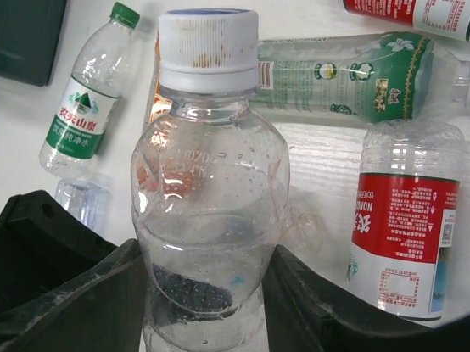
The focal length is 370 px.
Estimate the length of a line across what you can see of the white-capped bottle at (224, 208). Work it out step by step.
Actual size ≈ 5.0 cm
Opposite edges: (131, 208), (284, 208)
Size in the image = 284 − 131 = 153 px
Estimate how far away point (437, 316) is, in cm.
23.2
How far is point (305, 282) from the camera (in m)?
0.097
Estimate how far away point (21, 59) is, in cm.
52.8
